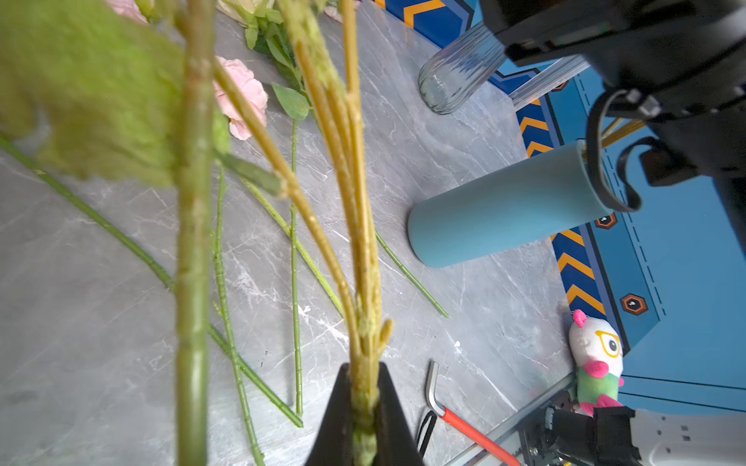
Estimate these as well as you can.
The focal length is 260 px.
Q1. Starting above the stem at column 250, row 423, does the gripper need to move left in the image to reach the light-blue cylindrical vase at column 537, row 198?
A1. No.

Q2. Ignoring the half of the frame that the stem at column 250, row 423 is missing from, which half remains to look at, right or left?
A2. Left.

